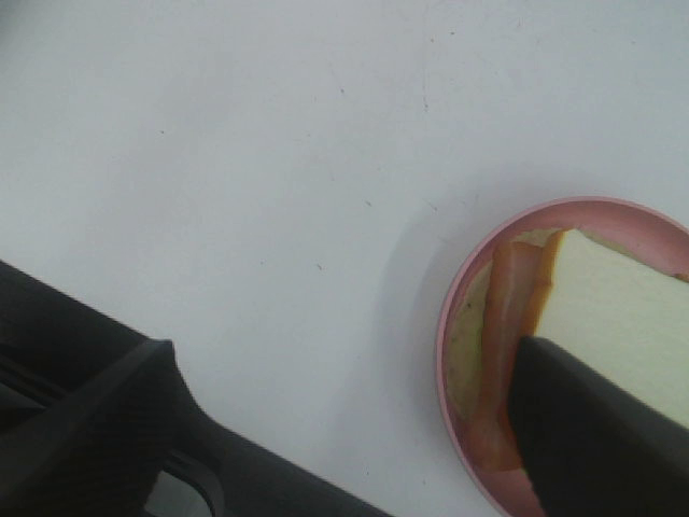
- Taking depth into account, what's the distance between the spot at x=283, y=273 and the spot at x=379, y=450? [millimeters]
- 122 millimeters
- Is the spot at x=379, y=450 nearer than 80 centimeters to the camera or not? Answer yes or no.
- Yes
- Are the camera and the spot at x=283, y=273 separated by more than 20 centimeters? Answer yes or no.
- Yes
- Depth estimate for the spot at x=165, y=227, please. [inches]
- 13.4 inches
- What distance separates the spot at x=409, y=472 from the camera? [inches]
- 12.7 inches
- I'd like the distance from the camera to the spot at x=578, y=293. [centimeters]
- 30.3 centimeters
